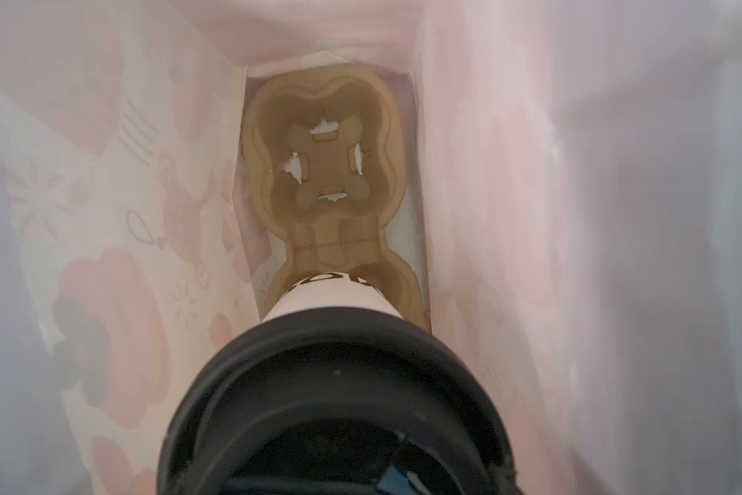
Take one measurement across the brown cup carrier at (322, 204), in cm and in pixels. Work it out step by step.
Real size ≈ 10.2 cm
Edge pixels: (254, 213), (405, 194)
Apparent size = √((405 - 254)² + (213 - 194)²) = 152 px
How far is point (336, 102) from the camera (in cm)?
26.0
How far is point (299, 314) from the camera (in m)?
0.090
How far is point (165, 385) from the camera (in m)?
0.155
